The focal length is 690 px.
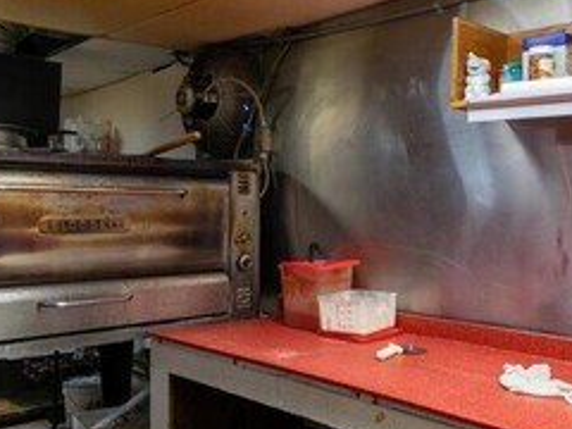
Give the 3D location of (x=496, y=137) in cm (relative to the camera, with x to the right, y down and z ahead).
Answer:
(72, -27, 237)

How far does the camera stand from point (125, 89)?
4.38 m

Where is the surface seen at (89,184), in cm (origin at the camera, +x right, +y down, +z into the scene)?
(-73, -11, 253)

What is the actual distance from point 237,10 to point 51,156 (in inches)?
38.2

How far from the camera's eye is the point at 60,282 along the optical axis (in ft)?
8.15

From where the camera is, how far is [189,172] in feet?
9.32

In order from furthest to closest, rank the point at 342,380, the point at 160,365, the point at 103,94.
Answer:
the point at 103,94 → the point at 160,365 → the point at 342,380

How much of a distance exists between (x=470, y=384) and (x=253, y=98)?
69.3 inches

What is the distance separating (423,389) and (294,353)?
1.78ft

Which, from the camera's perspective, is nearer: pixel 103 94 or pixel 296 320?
pixel 296 320

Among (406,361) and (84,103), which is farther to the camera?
(84,103)

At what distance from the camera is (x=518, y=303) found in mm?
2328

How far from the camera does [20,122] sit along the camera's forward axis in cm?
316

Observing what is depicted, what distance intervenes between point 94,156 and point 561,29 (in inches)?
65.2

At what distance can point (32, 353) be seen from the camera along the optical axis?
7.88ft

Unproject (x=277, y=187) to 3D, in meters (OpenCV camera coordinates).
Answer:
(-0.04, -0.13, 3.28)

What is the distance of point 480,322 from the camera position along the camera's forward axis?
244cm

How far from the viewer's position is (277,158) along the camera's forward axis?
129 inches

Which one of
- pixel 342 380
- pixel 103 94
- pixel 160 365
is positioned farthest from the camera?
pixel 103 94

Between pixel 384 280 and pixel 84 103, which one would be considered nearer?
pixel 384 280

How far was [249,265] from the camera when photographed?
3023 mm

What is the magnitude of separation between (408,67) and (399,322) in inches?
39.0

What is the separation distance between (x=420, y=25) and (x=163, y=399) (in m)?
1.72
